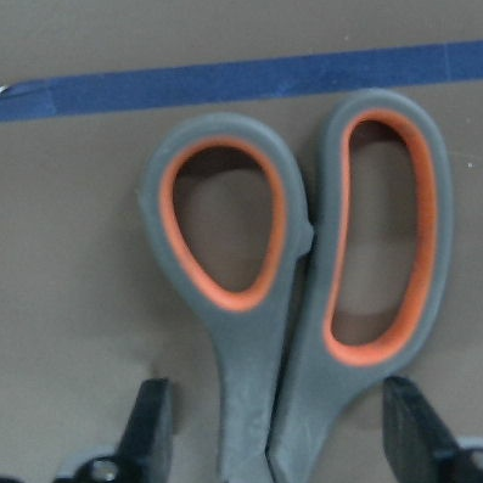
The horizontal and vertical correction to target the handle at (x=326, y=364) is 1.2 centimetres right and 2.0 centimetres up.
